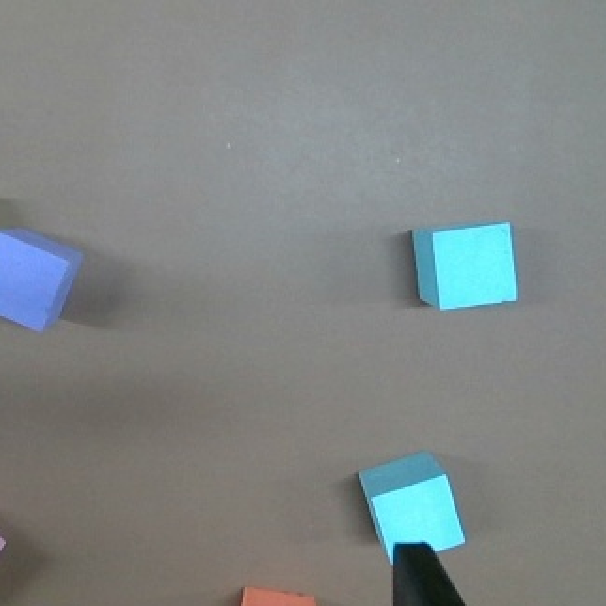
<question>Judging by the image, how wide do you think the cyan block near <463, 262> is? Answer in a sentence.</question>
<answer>The breadth of the cyan block near <463, 262> is about 6.8 centimetres.</answer>
